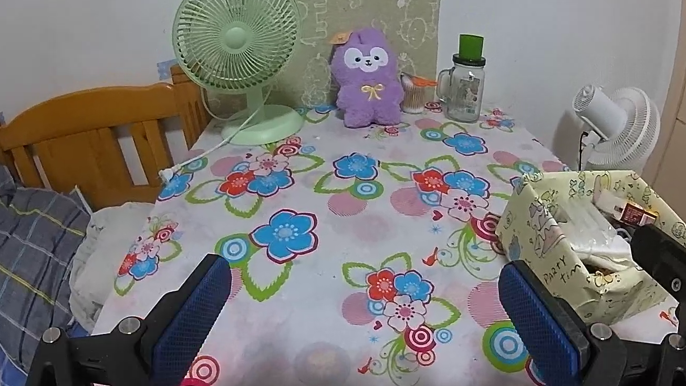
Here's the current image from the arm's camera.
Prompt: Relative to the green fan, is the camera's pointing error a rightward one?
Response: yes

Prompt: If the purple plush toy is to end up where the green fan is now, must it go right or left in the camera view?
Response: left

